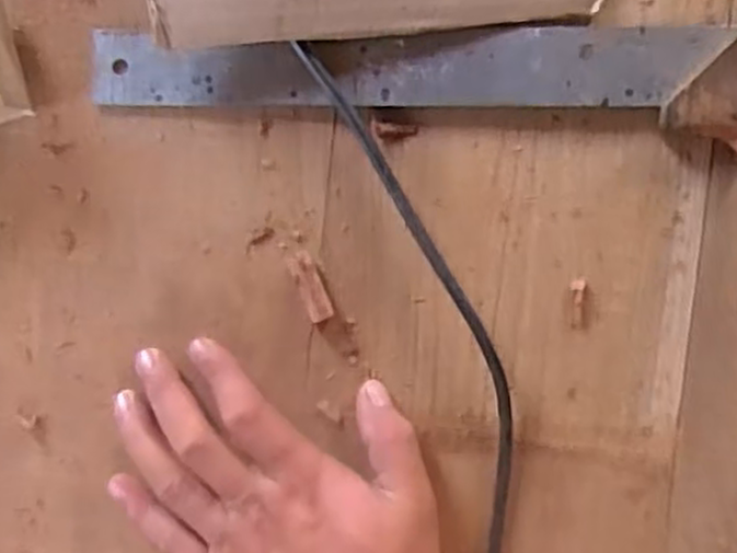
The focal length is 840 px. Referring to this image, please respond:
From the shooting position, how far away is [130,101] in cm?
38.9

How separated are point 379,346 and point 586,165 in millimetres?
127

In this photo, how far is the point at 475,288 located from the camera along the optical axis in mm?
397

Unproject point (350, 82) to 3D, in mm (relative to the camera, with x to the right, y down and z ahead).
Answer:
(-9, -90, 384)

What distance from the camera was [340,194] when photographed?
1.296 feet

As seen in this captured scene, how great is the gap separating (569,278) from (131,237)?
207mm

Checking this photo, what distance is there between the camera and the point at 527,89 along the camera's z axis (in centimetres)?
38.6

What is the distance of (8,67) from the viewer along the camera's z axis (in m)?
0.366

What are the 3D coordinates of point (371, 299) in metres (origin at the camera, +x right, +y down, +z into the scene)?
(0.001, 0.010, 0.398)

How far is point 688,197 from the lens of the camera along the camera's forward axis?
39.3cm

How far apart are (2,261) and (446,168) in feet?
0.717

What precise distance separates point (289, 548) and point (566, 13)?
0.268 m

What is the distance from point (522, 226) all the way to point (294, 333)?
4.65 inches

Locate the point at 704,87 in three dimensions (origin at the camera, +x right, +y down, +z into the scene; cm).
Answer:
(14.7, -8.4, 37.7)

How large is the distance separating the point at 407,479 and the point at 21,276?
0.677 ft

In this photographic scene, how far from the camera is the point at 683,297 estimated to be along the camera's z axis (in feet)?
1.301

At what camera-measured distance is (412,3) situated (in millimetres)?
372

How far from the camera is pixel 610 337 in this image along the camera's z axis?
39.9 cm
